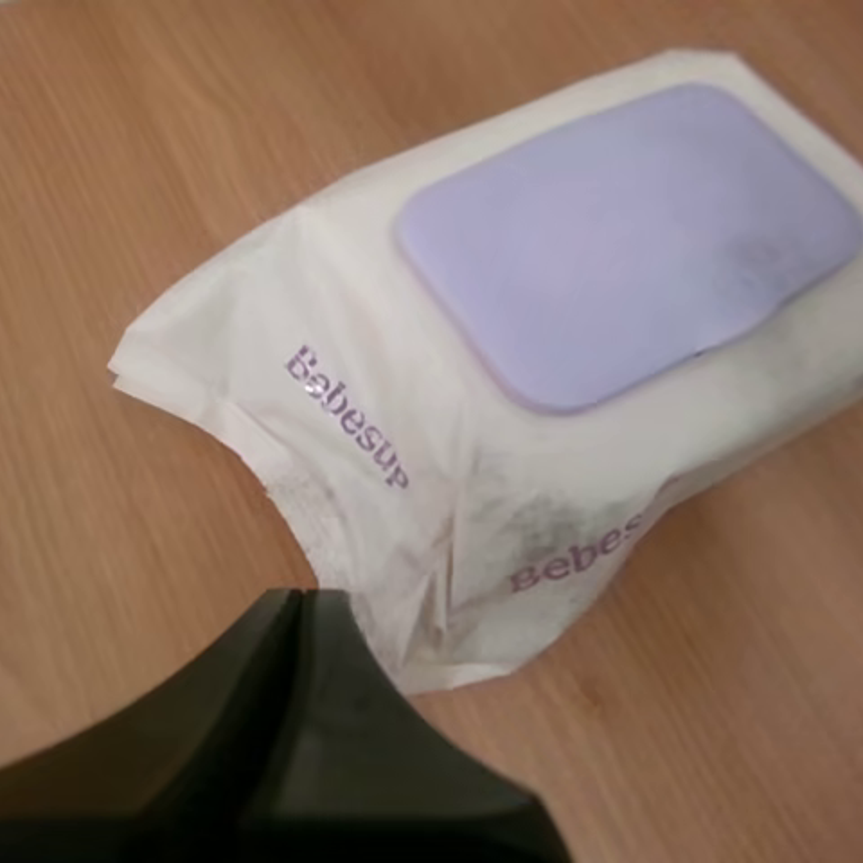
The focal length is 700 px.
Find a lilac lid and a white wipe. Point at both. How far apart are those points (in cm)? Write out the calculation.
Lilac lid: pixel (628, 241), depth ≈ 16.5 cm
White wipe: pixel (471, 516), depth ≈ 14.9 cm
Difference across the image ≈ 7.5 cm
Depth difference = 16.5 − 14.9 = 1.6 cm
Total distance = √(difference across the image² + depth difference²) = √(7.5² + 1.6²) = 7.7 cm
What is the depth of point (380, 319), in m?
0.16
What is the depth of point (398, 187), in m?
0.17
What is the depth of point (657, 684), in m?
0.20
